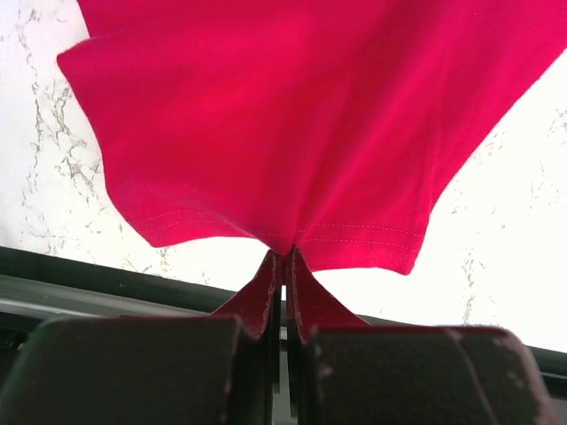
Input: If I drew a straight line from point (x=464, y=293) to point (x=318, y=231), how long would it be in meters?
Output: 0.104
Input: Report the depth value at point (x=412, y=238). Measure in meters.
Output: 0.169
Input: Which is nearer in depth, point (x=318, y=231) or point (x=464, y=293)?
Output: point (x=318, y=231)
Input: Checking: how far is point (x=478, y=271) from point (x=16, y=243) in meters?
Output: 0.256
